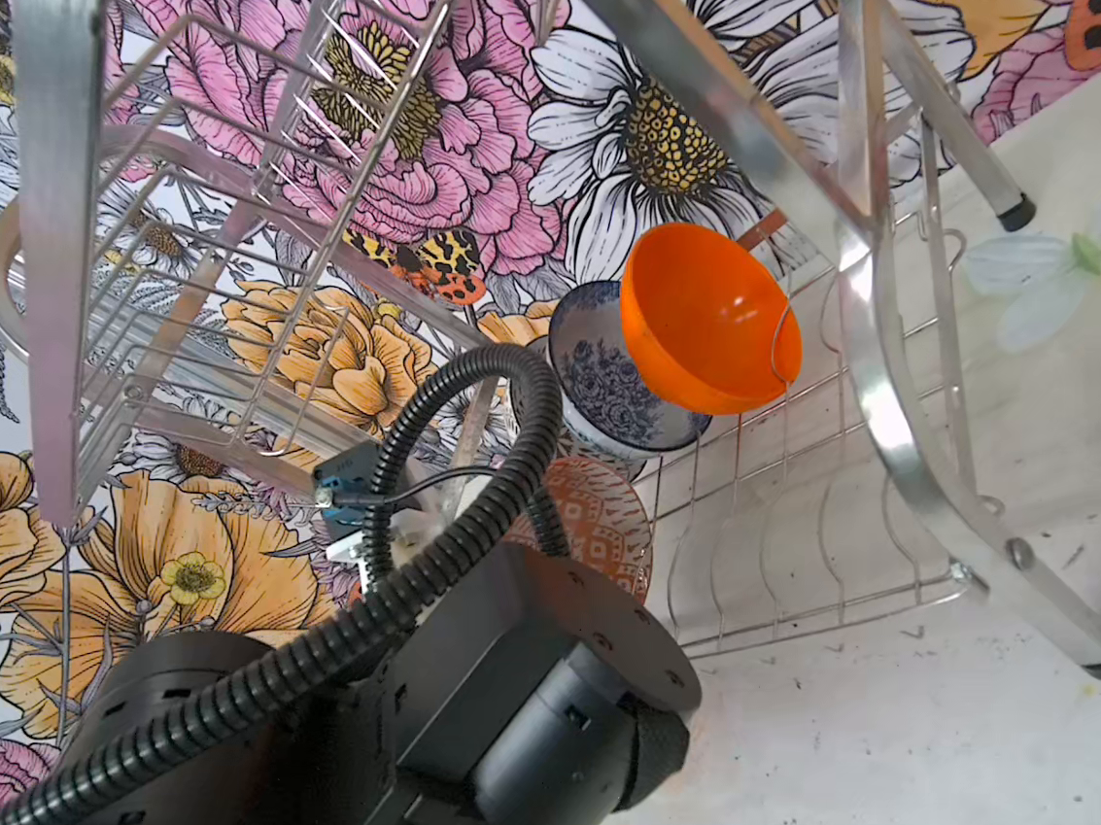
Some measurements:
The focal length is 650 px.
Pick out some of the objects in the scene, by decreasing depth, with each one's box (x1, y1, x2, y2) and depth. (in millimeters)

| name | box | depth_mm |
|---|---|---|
| blue patterned bowl | [546, 281, 711, 458] | 440 |
| orange bowl | [620, 223, 804, 415] | 380 |

